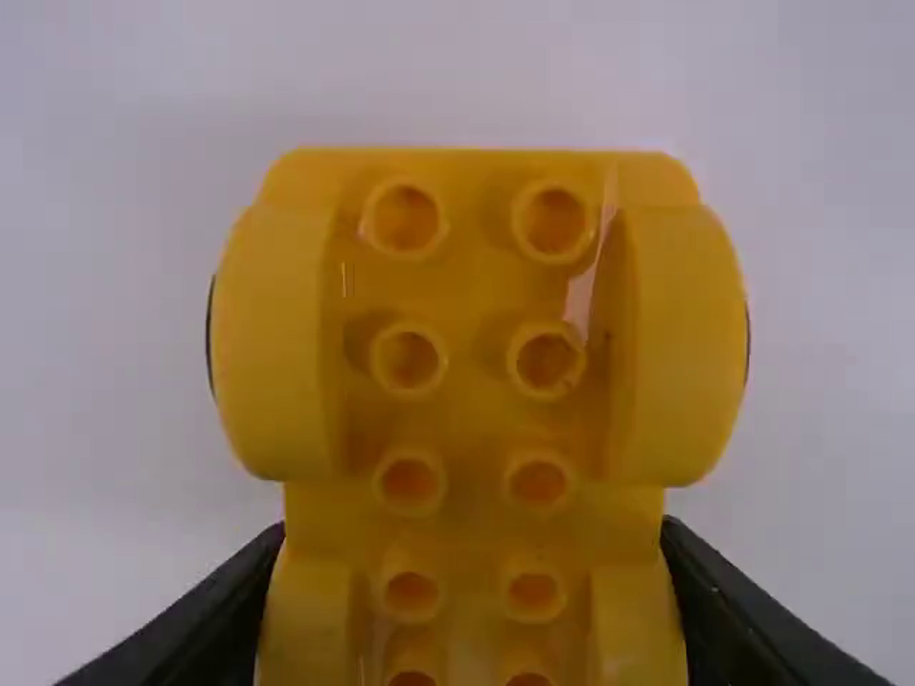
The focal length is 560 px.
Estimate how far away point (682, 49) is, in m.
0.113
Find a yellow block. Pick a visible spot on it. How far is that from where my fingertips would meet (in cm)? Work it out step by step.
Where the fingertips would meet: pixel (472, 550), depth ≈ 9.5 cm
Yellow block: pixel (472, 372), depth ≈ 7.0 cm
Ahead = object depth - fingertip depth = 7.0 - 9.5 = -2.5 cm
Right of the fingertips ≈ 0.0 cm
Down from the fingertips ≈ -3.1 cm
Straight-line distance = √(ahead² + right² + down²) = √((-2.5)² + 0.0² + (-3.1)²) = 4.0 cm
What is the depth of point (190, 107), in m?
0.122
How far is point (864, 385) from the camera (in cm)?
12.6
